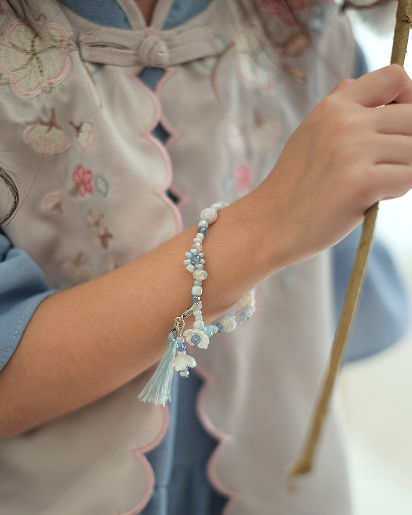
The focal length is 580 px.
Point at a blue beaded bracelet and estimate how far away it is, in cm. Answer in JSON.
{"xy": [199, 327], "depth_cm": 22.5}
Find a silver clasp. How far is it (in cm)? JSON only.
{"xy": [182, 319], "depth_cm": 23.0}
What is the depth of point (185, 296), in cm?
23.0
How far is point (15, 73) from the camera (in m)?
0.252
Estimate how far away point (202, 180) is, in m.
0.289
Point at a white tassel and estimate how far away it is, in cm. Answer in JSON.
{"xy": [161, 377], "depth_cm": 22.9}
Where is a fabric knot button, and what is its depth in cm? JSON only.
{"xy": [153, 52], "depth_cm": 26.8}
